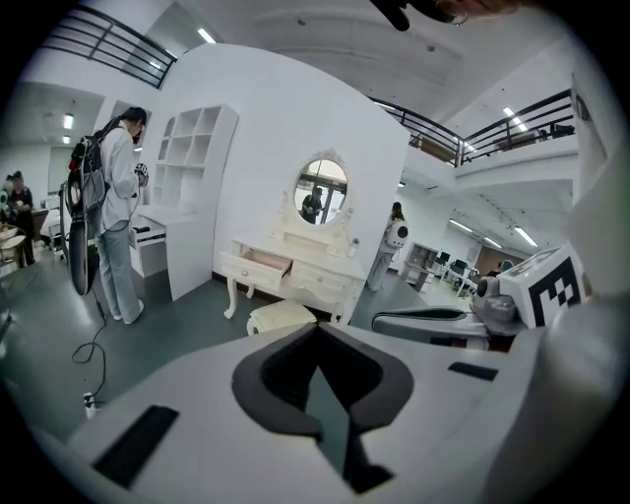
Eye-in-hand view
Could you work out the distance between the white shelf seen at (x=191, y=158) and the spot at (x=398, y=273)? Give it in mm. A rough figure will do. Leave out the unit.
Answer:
5079
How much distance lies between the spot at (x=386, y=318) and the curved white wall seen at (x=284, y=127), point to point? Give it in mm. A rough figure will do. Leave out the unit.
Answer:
1557
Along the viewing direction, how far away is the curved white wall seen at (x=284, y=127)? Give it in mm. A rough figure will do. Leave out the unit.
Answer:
1086
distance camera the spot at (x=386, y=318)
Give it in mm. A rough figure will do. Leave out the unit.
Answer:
134
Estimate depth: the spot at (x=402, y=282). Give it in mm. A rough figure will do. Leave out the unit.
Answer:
3826
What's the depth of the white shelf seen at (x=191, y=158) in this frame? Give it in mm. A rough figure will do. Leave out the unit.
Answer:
1059
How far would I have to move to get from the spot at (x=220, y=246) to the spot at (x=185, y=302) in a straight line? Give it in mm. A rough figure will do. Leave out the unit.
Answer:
684
